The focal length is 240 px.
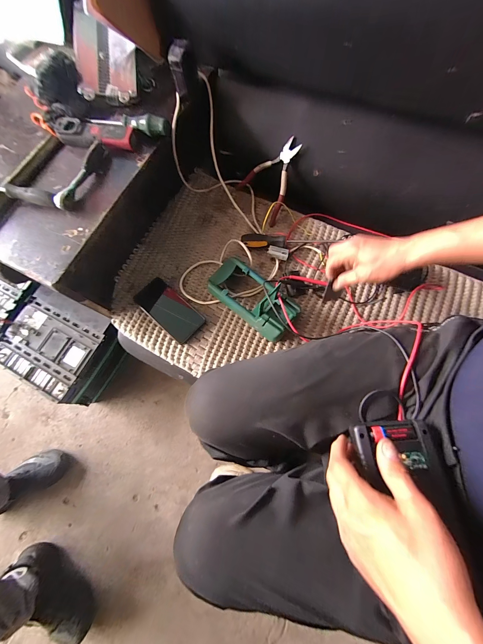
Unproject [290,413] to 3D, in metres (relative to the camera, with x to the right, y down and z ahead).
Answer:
(0.067, 0.126, 0.334)

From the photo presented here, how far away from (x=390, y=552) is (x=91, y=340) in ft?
2.658

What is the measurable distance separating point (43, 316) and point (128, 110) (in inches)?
25.37

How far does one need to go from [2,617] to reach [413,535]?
0.907 m

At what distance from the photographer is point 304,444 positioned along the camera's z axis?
0.332 m

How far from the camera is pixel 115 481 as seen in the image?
784mm

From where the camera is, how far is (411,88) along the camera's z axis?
41.4 cm

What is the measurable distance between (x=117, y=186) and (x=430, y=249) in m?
0.546

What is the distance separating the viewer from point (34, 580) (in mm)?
634

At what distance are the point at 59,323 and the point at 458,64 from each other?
1068 mm

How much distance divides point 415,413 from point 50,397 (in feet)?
2.899

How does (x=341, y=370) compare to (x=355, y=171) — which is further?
(x=355, y=171)

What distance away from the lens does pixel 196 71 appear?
1.646 feet

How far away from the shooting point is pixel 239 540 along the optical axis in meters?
0.291

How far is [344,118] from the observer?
490 millimetres

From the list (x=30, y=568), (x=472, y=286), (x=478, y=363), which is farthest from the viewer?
(x=30, y=568)

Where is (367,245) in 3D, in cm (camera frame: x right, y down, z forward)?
(21.1, -12.8, 40.5)

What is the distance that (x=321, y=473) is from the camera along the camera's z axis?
351mm

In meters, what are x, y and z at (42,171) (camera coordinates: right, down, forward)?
(-0.386, -0.293, 0.472)

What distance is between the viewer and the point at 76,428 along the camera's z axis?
841mm

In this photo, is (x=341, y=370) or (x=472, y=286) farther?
(x=472, y=286)

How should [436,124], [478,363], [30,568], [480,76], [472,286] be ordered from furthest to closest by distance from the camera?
[30,568]
[472,286]
[436,124]
[480,76]
[478,363]

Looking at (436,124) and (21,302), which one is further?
(21,302)
